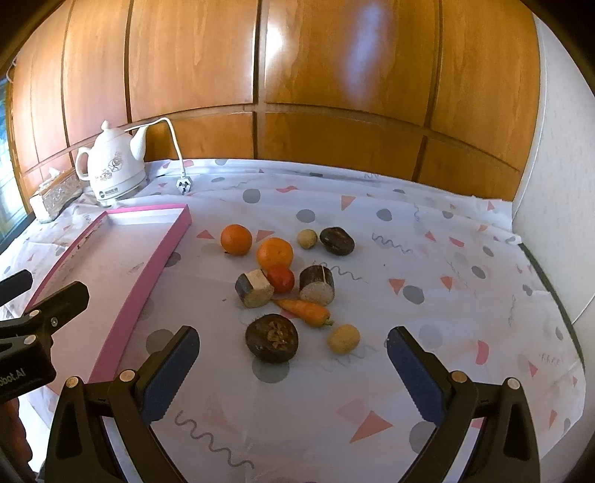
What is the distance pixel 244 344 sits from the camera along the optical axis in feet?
0.615

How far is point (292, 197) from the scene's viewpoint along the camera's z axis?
37.4 cm

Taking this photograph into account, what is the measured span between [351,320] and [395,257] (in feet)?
0.440

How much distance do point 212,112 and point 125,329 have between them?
491 millimetres

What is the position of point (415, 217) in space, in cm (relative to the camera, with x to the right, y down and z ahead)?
(22.3, -7.6, 36.6)

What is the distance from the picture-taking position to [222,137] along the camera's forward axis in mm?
468

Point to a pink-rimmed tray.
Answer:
(164, 253)

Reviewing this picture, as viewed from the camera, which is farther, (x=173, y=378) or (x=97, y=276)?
(x=97, y=276)

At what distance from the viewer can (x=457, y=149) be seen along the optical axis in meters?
0.401

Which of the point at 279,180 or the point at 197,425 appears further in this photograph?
the point at 279,180

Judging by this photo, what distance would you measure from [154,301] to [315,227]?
0.242 m

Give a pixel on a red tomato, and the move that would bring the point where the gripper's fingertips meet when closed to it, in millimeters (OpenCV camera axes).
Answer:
(281, 279), offset (-12, -17, 98)

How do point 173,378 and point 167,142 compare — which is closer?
point 173,378

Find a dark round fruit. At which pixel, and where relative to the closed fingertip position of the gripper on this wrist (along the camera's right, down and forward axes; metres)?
(272, 337), offset (-0.017, 0.025, 0.043)

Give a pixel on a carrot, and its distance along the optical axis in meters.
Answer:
[306, 310], 0.206 meters

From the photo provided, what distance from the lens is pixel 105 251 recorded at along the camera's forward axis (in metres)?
0.262

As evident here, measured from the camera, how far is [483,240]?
0.357 metres

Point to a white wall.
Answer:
(550, 186)

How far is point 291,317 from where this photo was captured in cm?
21.6

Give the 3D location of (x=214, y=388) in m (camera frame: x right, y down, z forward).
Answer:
(-0.061, 0.102, 0.152)

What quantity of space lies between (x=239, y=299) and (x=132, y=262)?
162mm

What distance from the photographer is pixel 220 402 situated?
143 millimetres
